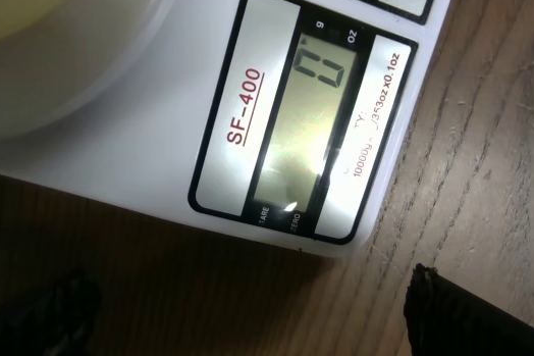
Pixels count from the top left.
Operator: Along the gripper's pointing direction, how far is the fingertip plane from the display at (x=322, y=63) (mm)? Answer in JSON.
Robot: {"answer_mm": 33}
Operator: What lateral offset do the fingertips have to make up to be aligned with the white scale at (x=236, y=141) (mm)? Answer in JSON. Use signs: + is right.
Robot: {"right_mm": -5}
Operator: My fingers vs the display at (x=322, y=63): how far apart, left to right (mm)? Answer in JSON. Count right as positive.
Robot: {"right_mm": 21}
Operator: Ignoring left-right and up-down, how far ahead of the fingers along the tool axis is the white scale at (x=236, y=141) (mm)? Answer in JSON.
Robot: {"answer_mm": 23}
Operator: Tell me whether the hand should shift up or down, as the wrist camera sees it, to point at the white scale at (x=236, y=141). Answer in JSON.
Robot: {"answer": "up"}
